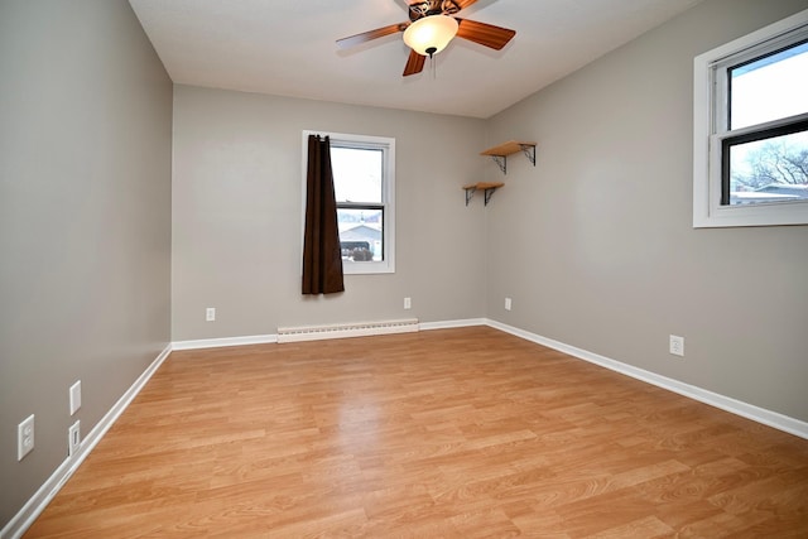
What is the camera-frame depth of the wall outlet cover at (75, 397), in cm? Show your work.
Edge pixels: (75, 382), (74, 413)
Physical size across the view ≈ 13.6 cm
Apparent size = sqrt((75 - 74)^2 + (413 - 382)^2) = 31 px
Focal length ≈ 380 px
Depth = focal length * physical size / apparent size = 380 * 13.6 / 31 = 166.7 cm
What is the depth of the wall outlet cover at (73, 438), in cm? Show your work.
Edge pixels: (74, 422), (74, 455)
Physical size across the view ≈ 13.9 cm
Apparent size = 455 - 422 = 33 px
Depth = focal length * physical size / apparent size = 380 * 13.9 / 33 = 160.1 cm
